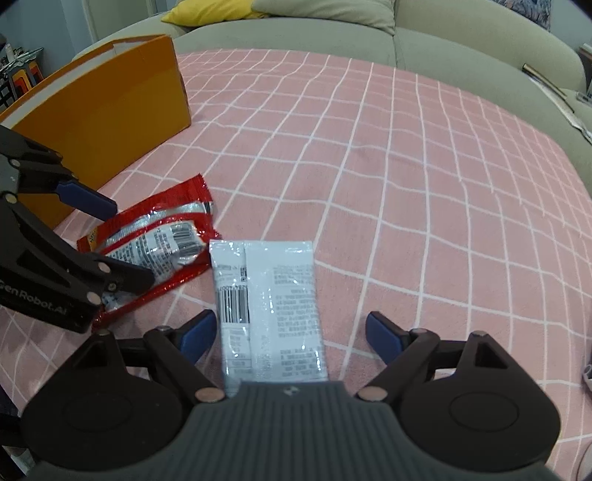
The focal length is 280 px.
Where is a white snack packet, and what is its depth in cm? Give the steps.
Pixel: (266, 296)
Endpoints: (218, 318), (317, 307)
Span in the image = √((317 − 218)² + (318 − 307)²) = 100 px
Actual span ≈ 5.3 cm
Depth = focal length × actual span / span in the image = 280 × 5.3 / 100 = 14.8 cm
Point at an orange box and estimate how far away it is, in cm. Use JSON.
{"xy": [110, 110], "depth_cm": 19.3}
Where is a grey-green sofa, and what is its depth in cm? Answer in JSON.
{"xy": [463, 45], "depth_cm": 64.9}
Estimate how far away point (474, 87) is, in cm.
39.2
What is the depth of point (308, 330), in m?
0.142
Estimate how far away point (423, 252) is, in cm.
18.4
